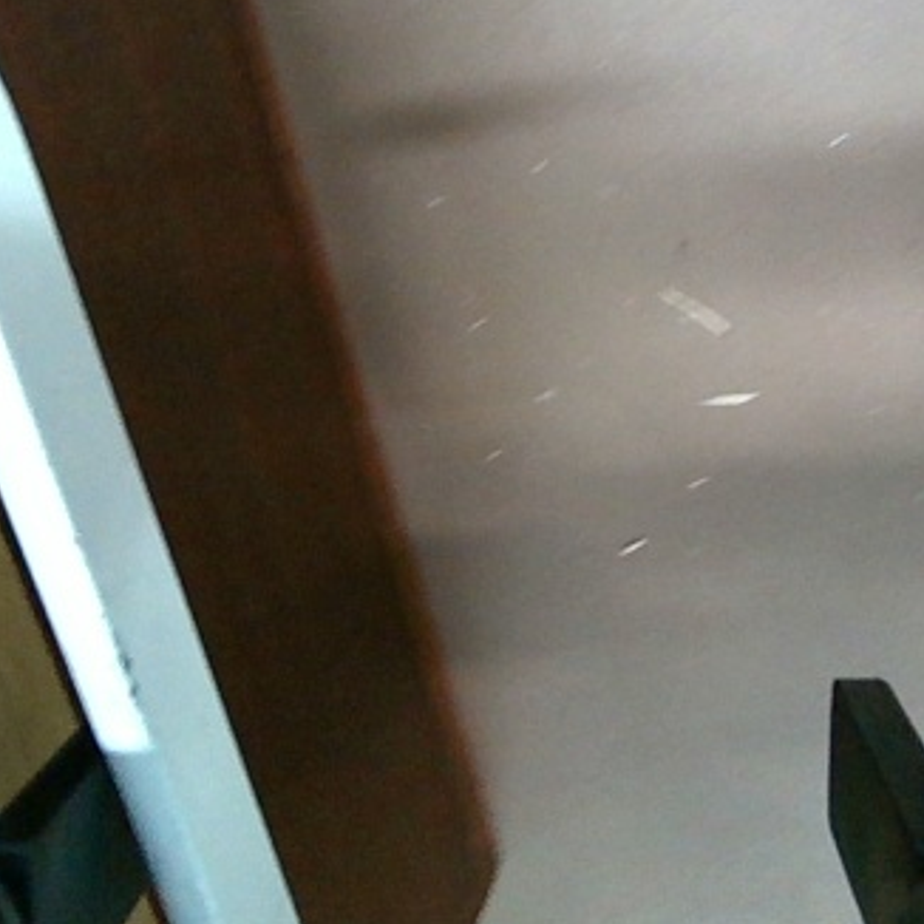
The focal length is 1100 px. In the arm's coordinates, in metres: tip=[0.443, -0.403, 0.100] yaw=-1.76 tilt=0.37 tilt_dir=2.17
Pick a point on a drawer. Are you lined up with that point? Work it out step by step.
Drawer: at (270, 469)
Spot straight below the gripper: (651, 415)
Gap right in the image ≈ -0.072 m
Gap up in the image ≈ 0.004 m
Image right, in the arm's axes = (cos(yaw), sin(yaw)) = (cos(-1.76), sin(-1.76)) = (-0.188, -0.982)
Image up, in the arm's axes = (-sin(yaw), cos(yaw)) = (0.982, -0.188)
Move = gap right × image right + gap up × image up = -0.072 × (-0.188, -0.982) + 0.004 × (0.982, -0.188) = (0.017, 0.070) m
Target = tip + move = (0.443, -0.403) + (0.017, 0.070) = (0.460, -0.333) m
Distance to move = √(0.017² + 0.070²) = 0.072 m
Lined up (within 0.02 m)? 0.072 ≥ 0.02, so no
